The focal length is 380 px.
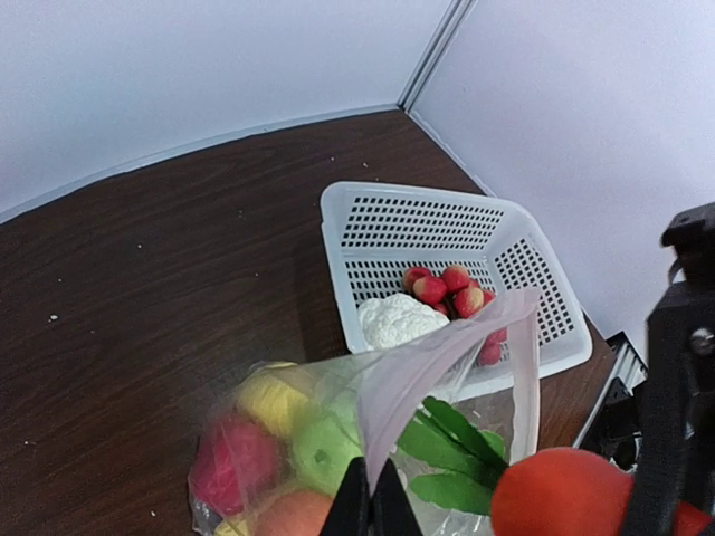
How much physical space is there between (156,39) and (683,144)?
79.9 cm

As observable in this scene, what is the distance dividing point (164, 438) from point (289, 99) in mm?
558

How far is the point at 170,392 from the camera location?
33.7cm

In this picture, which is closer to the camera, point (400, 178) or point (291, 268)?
point (291, 268)

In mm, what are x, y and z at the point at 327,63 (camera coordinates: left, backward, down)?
(69, -581, -377)

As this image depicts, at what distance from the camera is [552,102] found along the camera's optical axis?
1.941 feet

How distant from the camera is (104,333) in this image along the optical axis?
337mm

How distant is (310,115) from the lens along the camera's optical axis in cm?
66.1

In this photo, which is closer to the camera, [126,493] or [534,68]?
[126,493]

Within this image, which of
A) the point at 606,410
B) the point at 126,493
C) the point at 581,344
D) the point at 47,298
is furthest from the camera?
the point at 606,410

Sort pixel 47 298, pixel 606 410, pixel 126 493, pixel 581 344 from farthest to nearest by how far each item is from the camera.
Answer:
1. pixel 606 410
2. pixel 581 344
3. pixel 47 298
4. pixel 126 493

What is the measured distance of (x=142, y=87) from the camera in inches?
15.48

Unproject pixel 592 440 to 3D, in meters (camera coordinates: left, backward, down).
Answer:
(-0.357, -0.485, 0.256)

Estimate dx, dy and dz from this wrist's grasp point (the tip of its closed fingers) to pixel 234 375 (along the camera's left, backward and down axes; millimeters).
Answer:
(142, -280, 50)

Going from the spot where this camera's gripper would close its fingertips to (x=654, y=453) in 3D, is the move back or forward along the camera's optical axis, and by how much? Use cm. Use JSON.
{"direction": "back", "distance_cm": 3.6}

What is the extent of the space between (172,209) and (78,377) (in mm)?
247

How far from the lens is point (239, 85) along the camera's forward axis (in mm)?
505

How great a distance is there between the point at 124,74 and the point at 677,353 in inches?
21.79

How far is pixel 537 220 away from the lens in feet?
2.353

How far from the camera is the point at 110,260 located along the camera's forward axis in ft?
1.242

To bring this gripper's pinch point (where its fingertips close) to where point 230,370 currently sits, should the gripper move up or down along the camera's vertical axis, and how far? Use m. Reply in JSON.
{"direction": "down", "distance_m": 0.044}

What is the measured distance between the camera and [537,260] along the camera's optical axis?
0.527 metres

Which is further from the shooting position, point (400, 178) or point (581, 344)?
point (400, 178)

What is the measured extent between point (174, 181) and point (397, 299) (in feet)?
1.142

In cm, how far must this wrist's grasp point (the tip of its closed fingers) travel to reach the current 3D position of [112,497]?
33.3

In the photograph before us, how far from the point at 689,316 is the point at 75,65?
54.6cm

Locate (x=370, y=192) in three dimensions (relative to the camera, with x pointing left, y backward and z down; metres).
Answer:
(-0.003, -0.440, -0.103)
